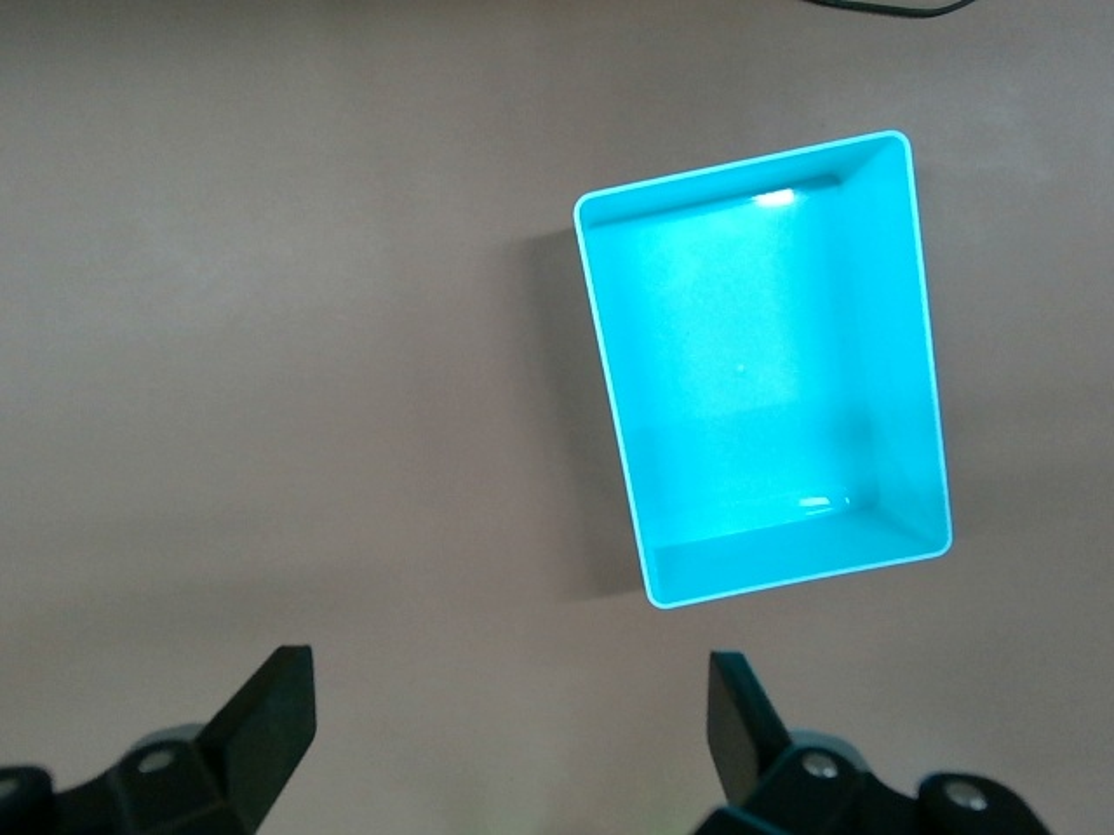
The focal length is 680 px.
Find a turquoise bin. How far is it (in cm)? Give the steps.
Location: (756, 286)
Endpoints: (611, 401), (930, 340)
Size in pixels = sqrt((930 - 611)^2 + (401 - 340)^2) = 325 px
True size ≈ 25.1 cm
Depth = focal length * true size / size in pixels = 680 * 25.1 / 325 = 52.5 cm
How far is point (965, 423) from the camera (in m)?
0.595
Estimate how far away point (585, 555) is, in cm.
62.1
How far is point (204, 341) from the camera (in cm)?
59.2
